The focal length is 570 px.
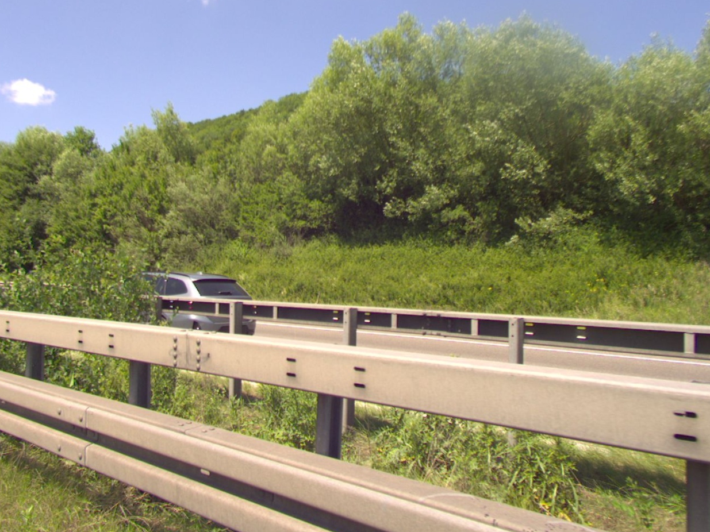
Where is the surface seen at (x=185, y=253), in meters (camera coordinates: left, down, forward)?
(10.80, -0.78, 35.59)

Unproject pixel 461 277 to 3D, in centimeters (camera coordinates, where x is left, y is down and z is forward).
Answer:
(-431, 48, 2467)

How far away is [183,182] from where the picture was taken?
37.5 m

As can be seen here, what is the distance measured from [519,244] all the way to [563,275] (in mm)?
3232

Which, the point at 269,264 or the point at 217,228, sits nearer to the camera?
the point at 269,264

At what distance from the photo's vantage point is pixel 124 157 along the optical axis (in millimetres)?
43383

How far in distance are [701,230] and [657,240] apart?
137cm

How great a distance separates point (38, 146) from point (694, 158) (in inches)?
2051

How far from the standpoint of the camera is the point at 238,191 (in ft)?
119

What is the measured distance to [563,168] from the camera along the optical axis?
26679 millimetres

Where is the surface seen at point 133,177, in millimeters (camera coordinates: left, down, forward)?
(15603, -6045, 38658)

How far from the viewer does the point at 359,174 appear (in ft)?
98.1

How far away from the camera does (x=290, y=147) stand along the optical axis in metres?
37.4

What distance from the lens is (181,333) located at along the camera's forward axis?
21.2 feet

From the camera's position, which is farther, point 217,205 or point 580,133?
point 217,205

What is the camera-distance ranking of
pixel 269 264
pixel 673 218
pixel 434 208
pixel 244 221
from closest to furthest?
pixel 673 218 < pixel 434 208 < pixel 269 264 < pixel 244 221

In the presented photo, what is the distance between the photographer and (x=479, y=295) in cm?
2334

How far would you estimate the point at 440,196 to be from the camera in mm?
26681

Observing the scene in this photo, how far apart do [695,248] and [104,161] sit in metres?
46.2

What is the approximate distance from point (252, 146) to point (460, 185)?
17.2 meters

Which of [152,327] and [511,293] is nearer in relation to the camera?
[152,327]

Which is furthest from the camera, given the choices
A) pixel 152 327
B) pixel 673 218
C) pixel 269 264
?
pixel 269 264

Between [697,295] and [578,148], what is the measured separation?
9.14m
